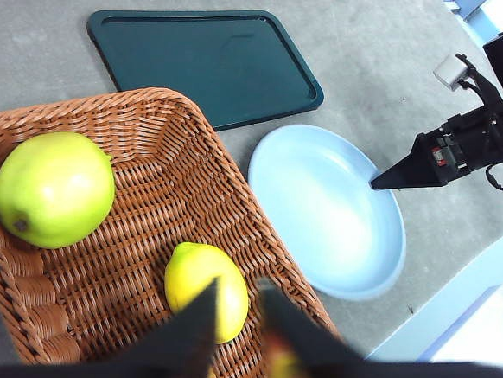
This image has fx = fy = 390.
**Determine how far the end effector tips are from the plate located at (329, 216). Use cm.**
The plate located at (329, 216) is 33.6 cm away.

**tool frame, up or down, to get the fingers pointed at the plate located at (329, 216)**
Move the gripper down.

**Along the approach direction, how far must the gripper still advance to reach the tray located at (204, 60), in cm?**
39.1 cm or so.

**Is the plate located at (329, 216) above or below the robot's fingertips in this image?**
In the image, the plate located at (329, 216) is above the robot's fingertips.

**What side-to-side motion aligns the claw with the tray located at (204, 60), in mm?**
Best guess: 43 mm to the left.

